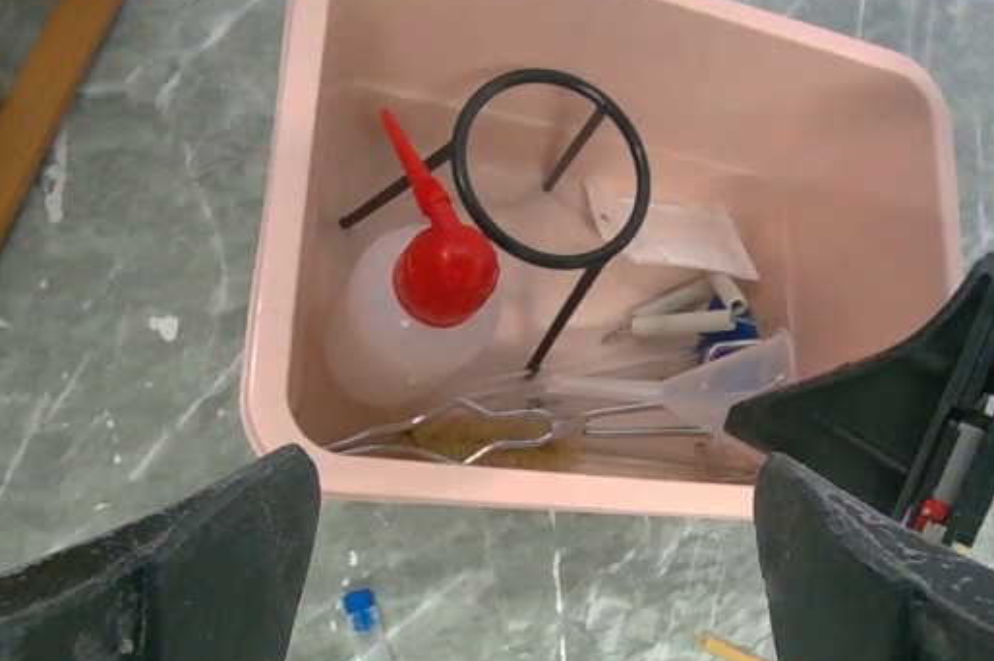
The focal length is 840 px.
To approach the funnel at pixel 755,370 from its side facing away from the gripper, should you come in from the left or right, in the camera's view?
right
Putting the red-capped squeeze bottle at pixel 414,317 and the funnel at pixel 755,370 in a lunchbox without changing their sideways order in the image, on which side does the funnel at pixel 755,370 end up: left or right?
right
